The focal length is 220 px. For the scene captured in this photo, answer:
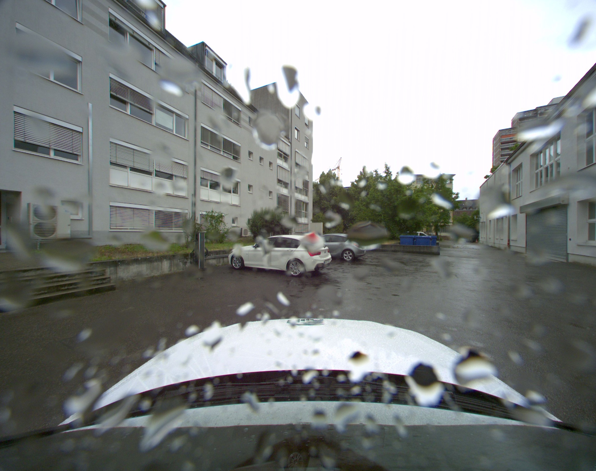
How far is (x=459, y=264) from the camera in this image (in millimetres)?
10655

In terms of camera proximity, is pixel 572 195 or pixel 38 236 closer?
pixel 38 236

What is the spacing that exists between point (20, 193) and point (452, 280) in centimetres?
1604

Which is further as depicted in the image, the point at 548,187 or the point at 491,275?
the point at 548,187

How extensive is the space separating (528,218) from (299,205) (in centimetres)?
2204

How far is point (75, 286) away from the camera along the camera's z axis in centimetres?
519

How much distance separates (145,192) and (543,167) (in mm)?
25587

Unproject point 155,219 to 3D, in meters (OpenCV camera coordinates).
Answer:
(-8.43, -0.86, 12.83)

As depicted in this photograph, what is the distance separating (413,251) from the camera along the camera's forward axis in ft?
50.7

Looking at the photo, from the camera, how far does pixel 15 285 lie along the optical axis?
458cm

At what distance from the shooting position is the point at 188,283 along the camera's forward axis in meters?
6.58

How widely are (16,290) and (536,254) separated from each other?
2525cm

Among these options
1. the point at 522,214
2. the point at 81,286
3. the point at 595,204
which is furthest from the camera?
the point at 522,214

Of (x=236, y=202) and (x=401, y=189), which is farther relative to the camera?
(x=401, y=189)

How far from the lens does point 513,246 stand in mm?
20892

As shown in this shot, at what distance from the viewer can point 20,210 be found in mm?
8576

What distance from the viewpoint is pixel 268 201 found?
2323cm

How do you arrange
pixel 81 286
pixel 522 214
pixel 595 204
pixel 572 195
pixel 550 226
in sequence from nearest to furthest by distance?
1. pixel 81 286
2. pixel 595 204
3. pixel 572 195
4. pixel 550 226
5. pixel 522 214

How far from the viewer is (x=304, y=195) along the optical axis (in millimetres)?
31598

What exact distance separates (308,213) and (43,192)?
1038 inches

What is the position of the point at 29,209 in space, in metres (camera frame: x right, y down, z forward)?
(-10.37, -0.91, 8.49)

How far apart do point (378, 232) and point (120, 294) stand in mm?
23087

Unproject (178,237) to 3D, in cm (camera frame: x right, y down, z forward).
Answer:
(-780, 23, 1401)
